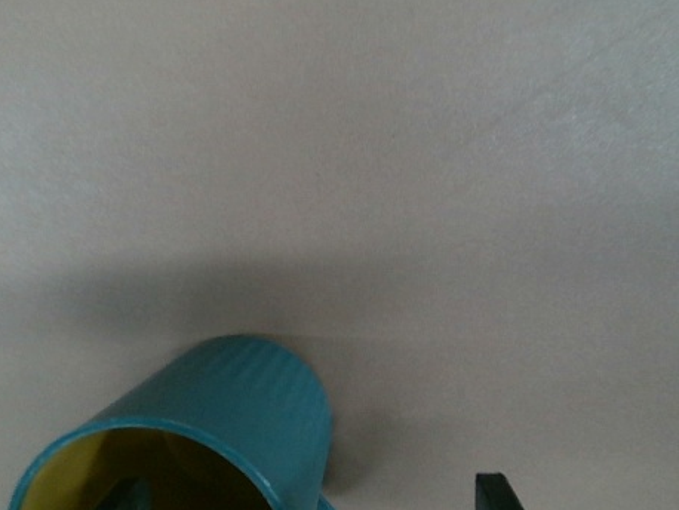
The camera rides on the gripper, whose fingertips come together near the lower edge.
Input: Give me the in-plane correction for aiming the gripper at the cup. Reply in plain English.
Output: The gripper is lined up with the cup once it moves 0.8 in to the left and 0.9 in up.
